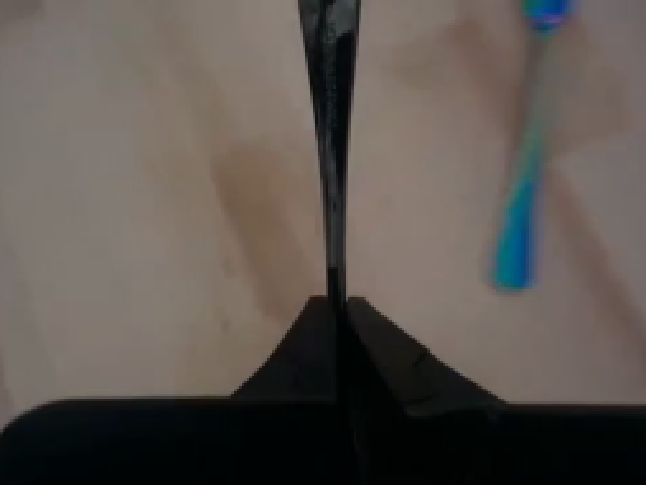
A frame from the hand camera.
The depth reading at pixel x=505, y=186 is 7.6 in.
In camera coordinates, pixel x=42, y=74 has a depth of 7.6 in.
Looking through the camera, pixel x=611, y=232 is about 7.5 in away.
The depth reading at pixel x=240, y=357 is 6.9 in.
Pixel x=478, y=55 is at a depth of 8.0 in.
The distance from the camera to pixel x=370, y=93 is 7.8 in.
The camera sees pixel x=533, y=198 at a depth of 7.5 in.
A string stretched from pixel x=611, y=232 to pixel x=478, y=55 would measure 3.8 in.
